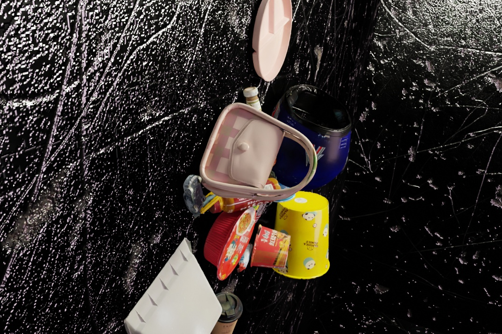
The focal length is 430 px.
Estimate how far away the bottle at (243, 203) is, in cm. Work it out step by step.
Endpoints: (201, 208), (280, 188)
Real span ~ 19.0 cm
Span in pixels = sqrt((280 - 201)**2 + (208 - 188)**2) = 81 px
Depth = focal length * real span / span in pixels = 430 * 19.0 / 81 = 100.9 cm
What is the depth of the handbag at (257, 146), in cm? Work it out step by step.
Endpoints: (201, 160), (316, 159)
Real span ~ 24.2 cm
Span in pixels = sqrt((316 - 201)**2 + (160 - 159)**2) = 115 px
Depth = focal length * real span / span in pixels = 430 * 24.2 / 115 = 90.5 cm
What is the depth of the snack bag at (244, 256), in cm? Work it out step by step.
Endpoints: (252, 244), (238, 272)
Real span ~ 9.7 cm
Span in pixels = sqrt((252 - 238)**2 + (272 - 244)**2) = 31 px
Depth = focal length * real span / span in pixels = 430 * 9.7 / 31 = 134.5 cm
